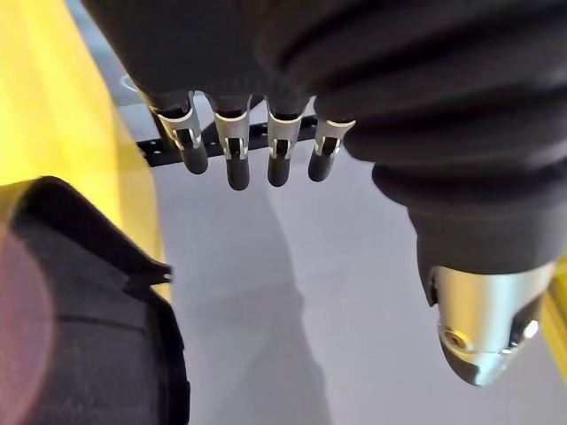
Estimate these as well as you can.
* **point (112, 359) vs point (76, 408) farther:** point (112, 359)
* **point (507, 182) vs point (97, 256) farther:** point (97, 256)
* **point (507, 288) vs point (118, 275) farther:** point (118, 275)
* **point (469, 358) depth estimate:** 16 centimeters
